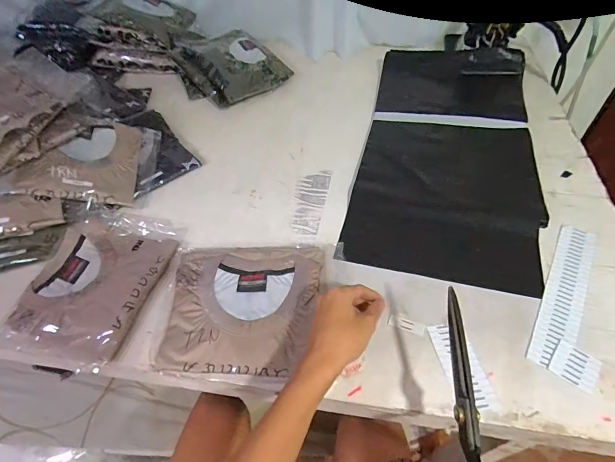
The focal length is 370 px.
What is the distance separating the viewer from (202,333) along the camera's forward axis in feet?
1.501

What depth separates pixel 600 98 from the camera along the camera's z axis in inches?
39.47

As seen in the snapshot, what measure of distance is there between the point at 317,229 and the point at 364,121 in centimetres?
28.5

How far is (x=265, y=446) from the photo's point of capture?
1.025ft

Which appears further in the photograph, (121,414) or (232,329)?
(121,414)

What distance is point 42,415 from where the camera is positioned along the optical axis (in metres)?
0.680

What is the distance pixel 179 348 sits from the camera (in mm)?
445

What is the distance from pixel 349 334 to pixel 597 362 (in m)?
0.290

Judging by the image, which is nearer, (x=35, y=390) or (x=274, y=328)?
(x=274, y=328)

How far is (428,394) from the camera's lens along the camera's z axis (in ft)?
1.393

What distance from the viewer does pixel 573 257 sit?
0.532m

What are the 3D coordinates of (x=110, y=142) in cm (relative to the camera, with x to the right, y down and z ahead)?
(-36.0, -16.1, 64.5)

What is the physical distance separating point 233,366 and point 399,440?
0.905ft

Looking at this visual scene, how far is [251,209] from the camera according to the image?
0.623 meters

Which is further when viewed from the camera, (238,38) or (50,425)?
(238,38)

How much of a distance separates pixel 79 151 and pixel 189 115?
248mm

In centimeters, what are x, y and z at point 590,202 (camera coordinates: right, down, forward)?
(42.8, -4.4, 58.7)

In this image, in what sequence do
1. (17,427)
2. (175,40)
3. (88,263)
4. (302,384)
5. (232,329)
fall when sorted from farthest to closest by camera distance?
(175,40) > (17,427) > (88,263) > (232,329) > (302,384)

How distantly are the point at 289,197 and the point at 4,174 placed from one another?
0.464 metres

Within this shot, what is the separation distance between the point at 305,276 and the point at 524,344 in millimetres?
279

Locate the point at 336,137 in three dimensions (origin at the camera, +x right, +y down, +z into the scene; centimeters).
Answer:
(5.5, -18.2, 71.6)

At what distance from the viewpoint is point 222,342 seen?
44.5cm

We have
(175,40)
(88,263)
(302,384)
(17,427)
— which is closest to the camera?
(302,384)
